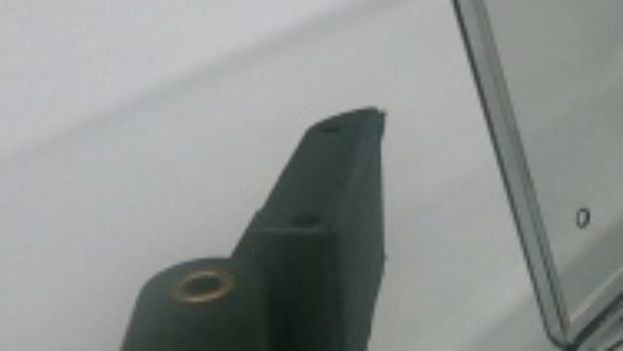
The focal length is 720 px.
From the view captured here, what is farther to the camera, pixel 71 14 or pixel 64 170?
pixel 71 14

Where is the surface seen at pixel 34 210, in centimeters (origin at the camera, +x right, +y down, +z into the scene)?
(-6.2, 0.8, 18.3)

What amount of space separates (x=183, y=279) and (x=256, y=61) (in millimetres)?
152

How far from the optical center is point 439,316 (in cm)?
16.3

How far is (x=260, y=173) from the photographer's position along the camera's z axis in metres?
0.19

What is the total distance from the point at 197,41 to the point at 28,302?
95 mm

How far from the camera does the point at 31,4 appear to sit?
236mm

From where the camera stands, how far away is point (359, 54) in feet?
0.74

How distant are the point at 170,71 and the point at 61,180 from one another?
0.154 ft

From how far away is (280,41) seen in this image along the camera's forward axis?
22.9 centimetres

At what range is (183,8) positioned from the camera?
238mm

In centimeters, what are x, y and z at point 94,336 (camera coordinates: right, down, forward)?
(-4.3, 3.3, 16.0)

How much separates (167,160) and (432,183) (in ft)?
0.22

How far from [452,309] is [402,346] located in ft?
0.05

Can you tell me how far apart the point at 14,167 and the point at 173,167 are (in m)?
0.04

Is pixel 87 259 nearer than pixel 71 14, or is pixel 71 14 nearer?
pixel 87 259

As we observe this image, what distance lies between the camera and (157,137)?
0.20 meters

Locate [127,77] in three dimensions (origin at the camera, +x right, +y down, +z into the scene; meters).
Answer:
(-0.049, -0.027, 0.215)

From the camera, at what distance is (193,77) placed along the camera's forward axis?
0.22 m

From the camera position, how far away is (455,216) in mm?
183
